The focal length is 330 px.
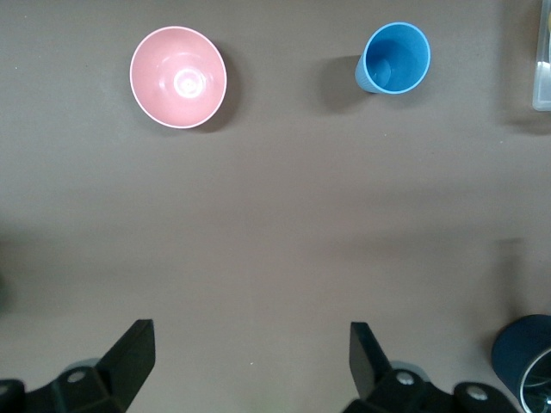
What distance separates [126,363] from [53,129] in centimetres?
54.3

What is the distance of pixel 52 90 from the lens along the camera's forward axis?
519 millimetres

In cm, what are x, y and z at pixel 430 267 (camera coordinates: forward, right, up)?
(58.4, 27.0, -10.4)

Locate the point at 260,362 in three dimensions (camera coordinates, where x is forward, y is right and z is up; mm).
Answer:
(626, -33, -293)

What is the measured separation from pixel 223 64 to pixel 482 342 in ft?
2.176

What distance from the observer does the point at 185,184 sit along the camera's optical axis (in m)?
0.551

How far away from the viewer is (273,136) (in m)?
0.534

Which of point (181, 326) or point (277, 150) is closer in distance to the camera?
point (277, 150)

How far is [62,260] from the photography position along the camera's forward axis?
0.581 m

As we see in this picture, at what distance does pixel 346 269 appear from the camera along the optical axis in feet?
1.917

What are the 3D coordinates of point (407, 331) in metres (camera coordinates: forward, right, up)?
(0.612, 0.240, -0.229)

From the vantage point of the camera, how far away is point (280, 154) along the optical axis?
1.773 feet

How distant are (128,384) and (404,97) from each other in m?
0.530

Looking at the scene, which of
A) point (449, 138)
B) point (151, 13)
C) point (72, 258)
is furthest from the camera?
point (72, 258)

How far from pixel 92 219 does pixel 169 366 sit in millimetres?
308

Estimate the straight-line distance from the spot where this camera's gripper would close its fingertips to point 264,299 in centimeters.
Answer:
44.6

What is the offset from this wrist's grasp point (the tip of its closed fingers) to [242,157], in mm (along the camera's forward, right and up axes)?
(378, -46, 141)

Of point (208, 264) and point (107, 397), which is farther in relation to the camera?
point (208, 264)

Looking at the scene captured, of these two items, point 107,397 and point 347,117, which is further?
point 347,117

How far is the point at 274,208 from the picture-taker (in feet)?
1.837

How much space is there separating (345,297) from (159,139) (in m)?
0.417

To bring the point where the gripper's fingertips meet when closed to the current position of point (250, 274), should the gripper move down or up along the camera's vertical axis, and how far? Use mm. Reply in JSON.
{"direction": "down", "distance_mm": 57}

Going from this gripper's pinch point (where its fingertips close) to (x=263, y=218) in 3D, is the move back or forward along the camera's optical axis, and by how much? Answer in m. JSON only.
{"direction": "forward", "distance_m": 0.400}

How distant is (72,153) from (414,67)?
0.537 meters

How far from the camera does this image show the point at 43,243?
1.884 feet

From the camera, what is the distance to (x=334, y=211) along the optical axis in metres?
0.561

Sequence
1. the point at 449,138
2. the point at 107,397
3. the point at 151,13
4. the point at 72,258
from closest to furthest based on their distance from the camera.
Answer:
the point at 107,397 → the point at 151,13 → the point at 449,138 → the point at 72,258
